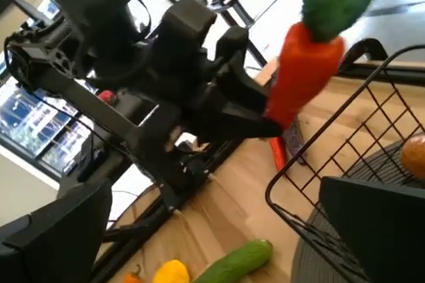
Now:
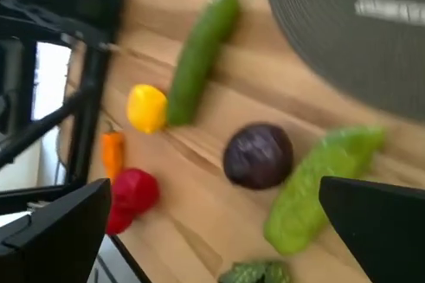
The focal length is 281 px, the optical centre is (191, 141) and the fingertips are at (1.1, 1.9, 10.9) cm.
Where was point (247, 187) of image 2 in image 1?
out of view
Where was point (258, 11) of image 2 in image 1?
[281, 270]
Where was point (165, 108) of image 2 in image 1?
out of view
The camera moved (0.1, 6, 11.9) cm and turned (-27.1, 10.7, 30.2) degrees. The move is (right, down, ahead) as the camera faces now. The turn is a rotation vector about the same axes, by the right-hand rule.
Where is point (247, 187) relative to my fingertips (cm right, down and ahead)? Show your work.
In image 1: out of view, so can't triangulate
Depth by eye ~ 24.2 cm
Right of the camera = (x - centre x) * depth / focal length = (247 - 191) * 24.2 / 281 = 4.8 cm
Down from the camera = (y - centre y) * depth / focal length = (187 - 141) * 24.2 / 281 = 4.0 cm
From the fingertips = (right, down, depth) - fingertips = (4.8, 4.0, 24.2) - (1.1, 1.9, 10.9) = (3.7, 2.1, 13.3) cm
Between the fingers? no
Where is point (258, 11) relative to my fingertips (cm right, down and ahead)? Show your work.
In image 1: (281, 270)
Lens distortion: small
Corrected for the turn = (281, 270) rotated by (27.1, -10.7, -30.2) degrees = (238, 90)
Parallax in y = 90 - 11 = 79 px
Pixels from centre = 90 - 141 = -51 px
Depth = (focal length * move down - pixels from centre * move ahead) / parallax = (281 * 6 - (-51) * 11.9) / 79 = (1686 - (-606.9)) / 79 = 2292.9 / 79 = 29.0 cm
Right of the camera = (x - centre x) * depth / focal length = (258 - 191) * 29.0 / 281 = 6.9 cm
Down from the camera = (y - centre y) * depth / focal length = (11 - 141) * 29.0 / 281 = -13.4 cm
From the fingertips = (right, down, depth) - fingertips = (6.9, -13.4, 29.0) - (1.1, 1.9, 10.9) = (5.8, -15.3, 18.1) cm
Between the fingers? no
